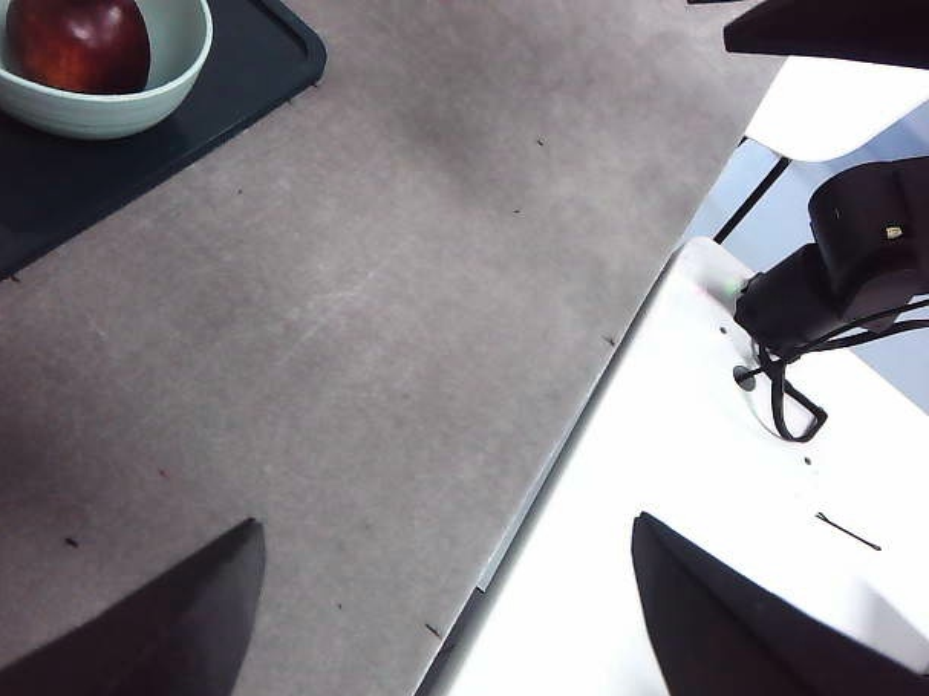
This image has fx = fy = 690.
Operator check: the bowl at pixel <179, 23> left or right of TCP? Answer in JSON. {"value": "left"}
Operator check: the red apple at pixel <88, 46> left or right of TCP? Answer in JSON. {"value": "left"}
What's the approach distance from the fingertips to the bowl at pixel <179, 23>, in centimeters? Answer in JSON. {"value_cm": 29.5}
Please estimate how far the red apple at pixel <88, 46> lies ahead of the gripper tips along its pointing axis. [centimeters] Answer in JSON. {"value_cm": 24.2}
